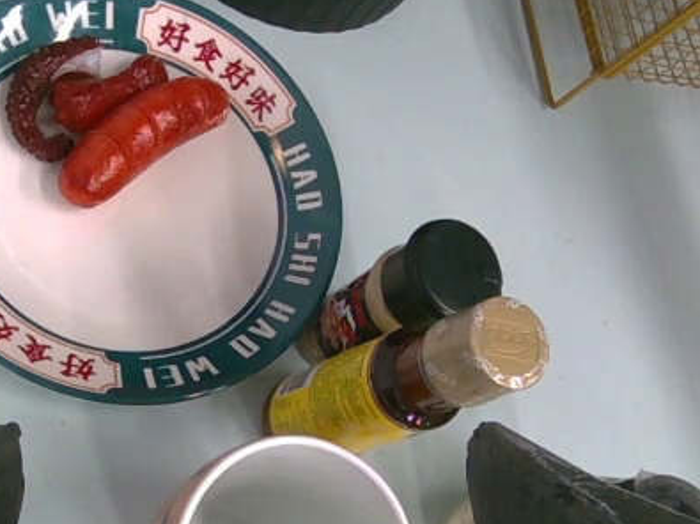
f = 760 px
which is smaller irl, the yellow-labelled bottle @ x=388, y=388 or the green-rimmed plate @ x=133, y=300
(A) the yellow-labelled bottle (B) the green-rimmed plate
A
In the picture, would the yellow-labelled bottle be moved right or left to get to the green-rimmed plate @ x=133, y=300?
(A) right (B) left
B
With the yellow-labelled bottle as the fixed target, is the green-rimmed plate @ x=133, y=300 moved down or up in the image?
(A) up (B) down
B
